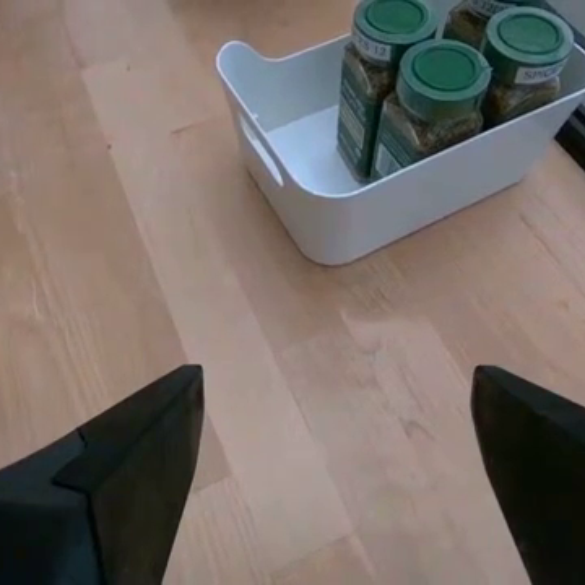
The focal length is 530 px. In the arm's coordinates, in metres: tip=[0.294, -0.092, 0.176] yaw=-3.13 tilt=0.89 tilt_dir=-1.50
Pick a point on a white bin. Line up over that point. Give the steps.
White bin: at (345, 218)
Going straight down, the gripper lands at: (336, 512)
Error right in the picture ≈ 0.011 m
Error up in the picture ≈ 0.136 m
Picture right, in the arm's axes = (cos(yaw), sin(yaw)) = (cos(-3.13), sin(-3.13)) = (-1.000, -0.012)
Picture up, in the arm's axes = (-sin(yaw), cos(yaw)) = (0.012, -1.000)
Move = error right × picture right + error up × picture up = 0.011 × (-1.000, -0.012) + 0.136 × (0.012, -1.000) = (-0.009, -0.136) m
Goal = tip + move = (0.294, -0.092) + (-0.009, -0.136) = (0.285, -0.228) m
Length of the move = √((-0.009)² + (-0.136)²) = 0.136 m
Lined up before the move (within 0.02 m)? 0.136 ≥ 0.02, so no
